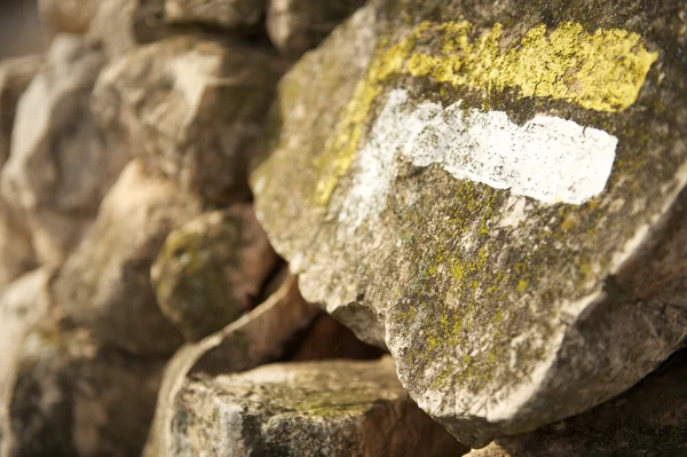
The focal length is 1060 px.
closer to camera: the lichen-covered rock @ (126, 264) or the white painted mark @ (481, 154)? For the lichen-covered rock @ (126, 264) versus the white painted mark @ (481, 154), closer to the camera is the white painted mark.
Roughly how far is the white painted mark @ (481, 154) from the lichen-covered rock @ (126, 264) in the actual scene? The lichen-covered rock @ (126, 264) lies at a distance from the white painted mark @ (481, 154) of about 34.7 centimetres.
